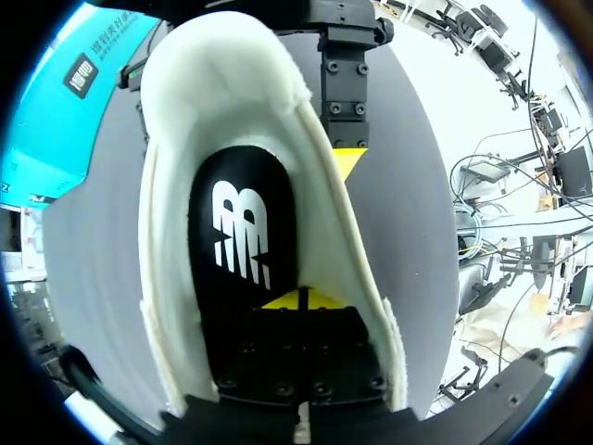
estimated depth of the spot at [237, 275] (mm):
107
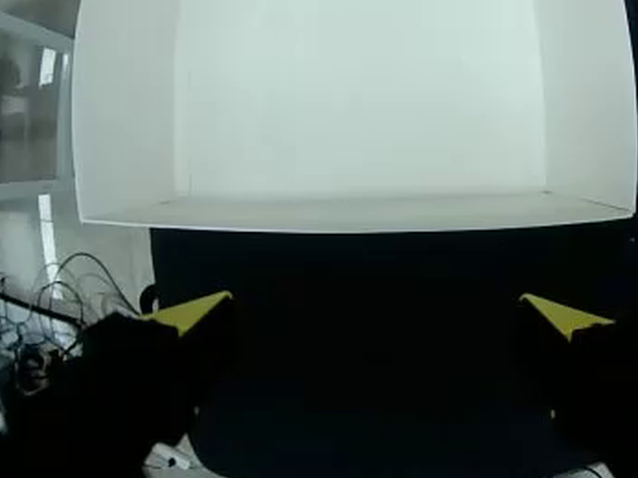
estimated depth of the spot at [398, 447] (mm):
403
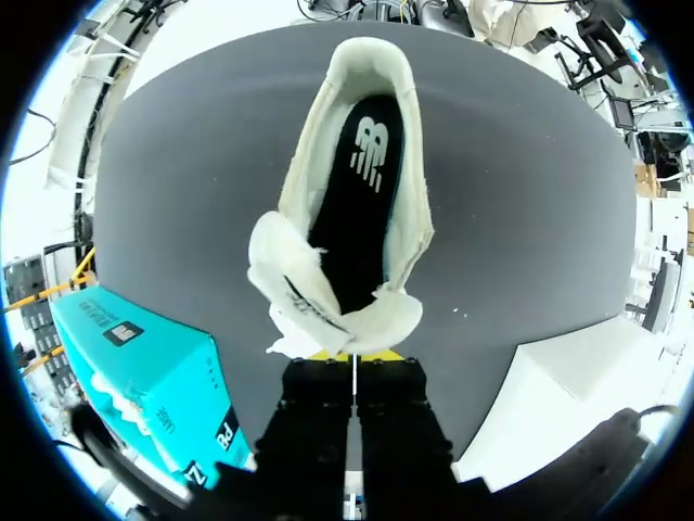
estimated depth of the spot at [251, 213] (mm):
215
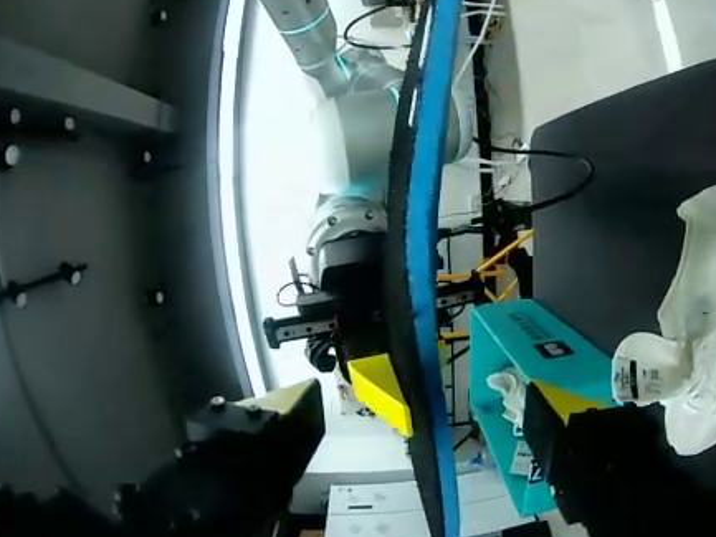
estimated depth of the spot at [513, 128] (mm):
2451
